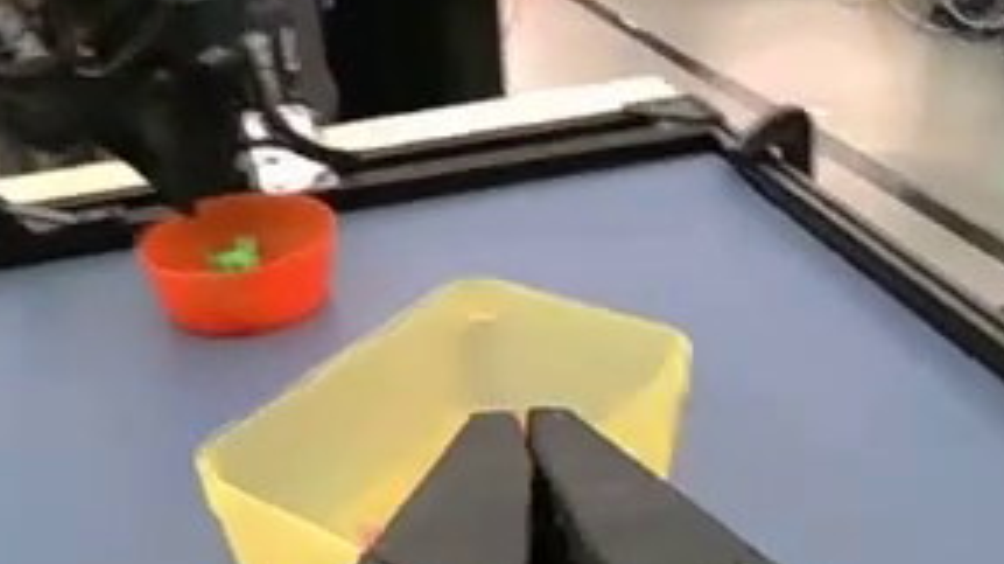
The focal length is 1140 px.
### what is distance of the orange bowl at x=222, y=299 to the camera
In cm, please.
Estimated at 65.0 cm.

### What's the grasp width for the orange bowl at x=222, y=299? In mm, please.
116 mm, roughly.

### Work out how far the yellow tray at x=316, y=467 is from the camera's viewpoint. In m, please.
0.495 m, roughly.

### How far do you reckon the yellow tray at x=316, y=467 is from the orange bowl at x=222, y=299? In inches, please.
I get 7.2 in.

